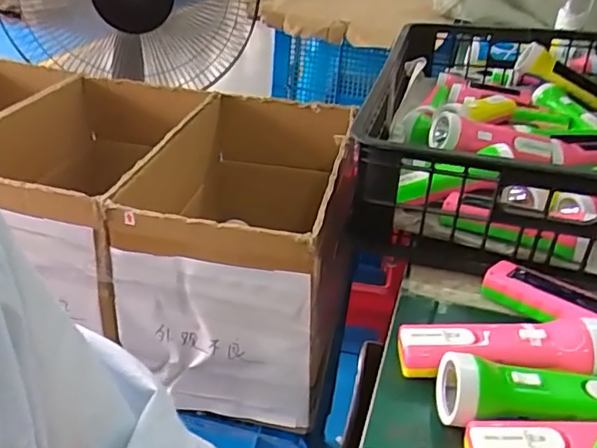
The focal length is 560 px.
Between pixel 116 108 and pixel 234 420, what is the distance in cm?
50.2

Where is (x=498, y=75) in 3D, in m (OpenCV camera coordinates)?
(0.391, -0.290, 1.109)

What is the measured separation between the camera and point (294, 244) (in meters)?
0.499

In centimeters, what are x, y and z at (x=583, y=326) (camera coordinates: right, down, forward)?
(23.2, 8.3, 46.3)

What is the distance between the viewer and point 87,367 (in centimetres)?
24.0

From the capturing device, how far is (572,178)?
1.688 ft

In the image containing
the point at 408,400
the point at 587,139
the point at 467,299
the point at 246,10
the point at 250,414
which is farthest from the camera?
the point at 246,10

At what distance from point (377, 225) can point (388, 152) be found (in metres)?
0.096

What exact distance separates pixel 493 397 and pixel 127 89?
0.663 m

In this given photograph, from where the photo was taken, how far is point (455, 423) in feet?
1.360

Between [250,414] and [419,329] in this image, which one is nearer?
[419,329]

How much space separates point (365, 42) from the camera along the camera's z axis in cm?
141.5

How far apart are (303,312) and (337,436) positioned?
847 mm

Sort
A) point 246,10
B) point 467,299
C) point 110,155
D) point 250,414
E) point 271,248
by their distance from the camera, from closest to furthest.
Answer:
point 271,248
point 467,299
point 250,414
point 110,155
point 246,10

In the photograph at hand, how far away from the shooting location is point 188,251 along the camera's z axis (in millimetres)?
531

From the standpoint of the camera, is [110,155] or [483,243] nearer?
[483,243]

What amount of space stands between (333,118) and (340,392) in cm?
76.9

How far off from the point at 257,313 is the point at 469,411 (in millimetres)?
223

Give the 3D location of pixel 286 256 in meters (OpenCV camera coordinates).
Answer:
(-0.011, 0.029, 0.507)

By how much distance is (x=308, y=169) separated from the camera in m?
0.848

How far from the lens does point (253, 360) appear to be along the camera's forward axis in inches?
22.90

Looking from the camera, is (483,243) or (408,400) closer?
(408,400)

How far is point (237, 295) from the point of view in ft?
1.795
